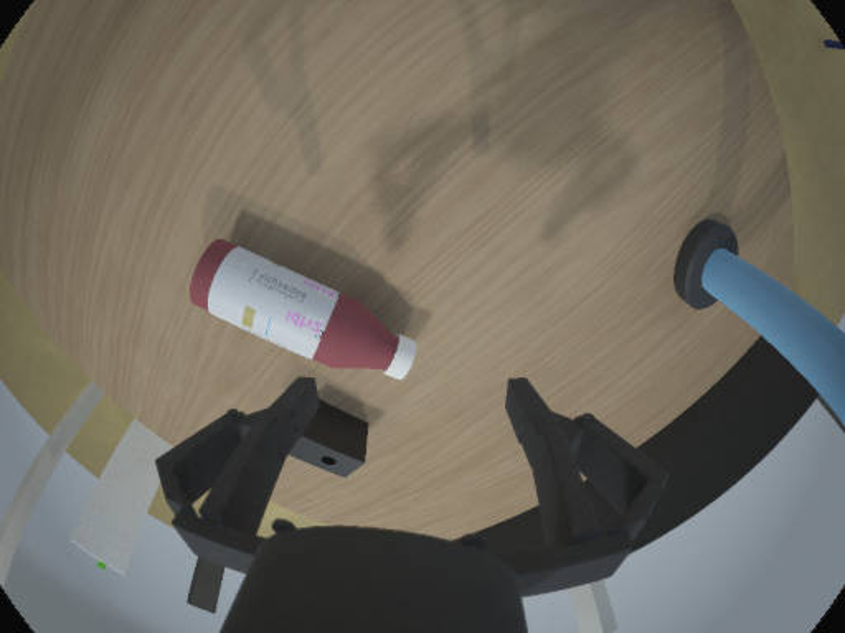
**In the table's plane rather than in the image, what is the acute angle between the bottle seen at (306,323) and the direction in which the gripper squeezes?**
approx. 31°

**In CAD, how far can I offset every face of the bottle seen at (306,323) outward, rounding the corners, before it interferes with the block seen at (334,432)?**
approx. 7 centimetres

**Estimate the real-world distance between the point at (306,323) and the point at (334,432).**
approx. 13 centimetres

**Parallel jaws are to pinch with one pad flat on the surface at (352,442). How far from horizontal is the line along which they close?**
approx. 0°

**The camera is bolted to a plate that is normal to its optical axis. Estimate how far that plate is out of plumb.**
approx. 59°

